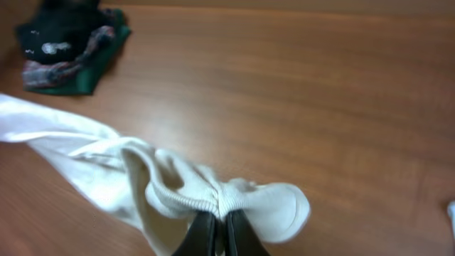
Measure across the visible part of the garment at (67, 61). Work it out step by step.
Physical size: about 23.5 cm
Edges: (23, 81), (109, 42)
Apparent size = sqrt((109 - 23)^2 + (81 - 42)^2) = 94 px
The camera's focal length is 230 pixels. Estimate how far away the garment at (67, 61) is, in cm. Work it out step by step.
Depth = focal length * physical size / apparent size = 230 * 23.5 / 94 = 57.5 cm
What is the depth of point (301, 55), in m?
0.455
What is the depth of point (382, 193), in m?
0.323
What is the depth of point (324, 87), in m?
0.414
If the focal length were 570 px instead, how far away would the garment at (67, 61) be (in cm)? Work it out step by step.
Depth = focal length * physical size / apparent size = 570 * 23.5 / 94 = 142.5 cm
